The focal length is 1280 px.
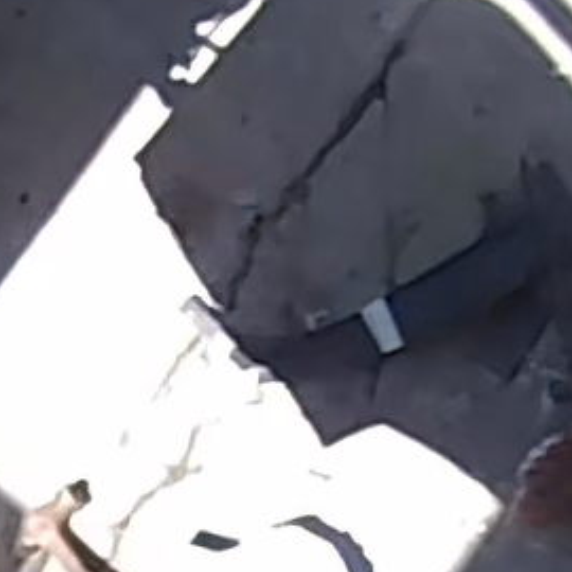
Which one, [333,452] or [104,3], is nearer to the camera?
[333,452]

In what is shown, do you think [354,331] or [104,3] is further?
[104,3]

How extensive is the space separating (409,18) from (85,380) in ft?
1.820

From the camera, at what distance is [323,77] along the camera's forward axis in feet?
4.896

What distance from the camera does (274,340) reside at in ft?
4.649

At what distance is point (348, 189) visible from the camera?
4.769 ft

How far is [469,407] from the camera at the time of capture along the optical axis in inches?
53.67

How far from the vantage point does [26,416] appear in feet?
4.632

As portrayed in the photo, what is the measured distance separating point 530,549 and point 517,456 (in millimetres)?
98

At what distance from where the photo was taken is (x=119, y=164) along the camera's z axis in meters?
1.502

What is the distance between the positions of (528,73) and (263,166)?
0.325 m

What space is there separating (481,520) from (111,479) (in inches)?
15.57

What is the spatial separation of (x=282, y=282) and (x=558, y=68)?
1.327 ft

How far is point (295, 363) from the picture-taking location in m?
1.407

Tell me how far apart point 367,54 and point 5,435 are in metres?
0.586

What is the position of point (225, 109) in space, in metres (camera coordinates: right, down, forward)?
(-0.069, -0.206, 1.495)

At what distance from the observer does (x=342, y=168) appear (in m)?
1.461

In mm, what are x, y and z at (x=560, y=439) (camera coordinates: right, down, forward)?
(291, 163, 1334)

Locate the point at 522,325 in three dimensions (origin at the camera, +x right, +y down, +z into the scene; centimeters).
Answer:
(25.9, 4.3, 138.3)

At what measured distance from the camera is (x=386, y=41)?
1.486 meters
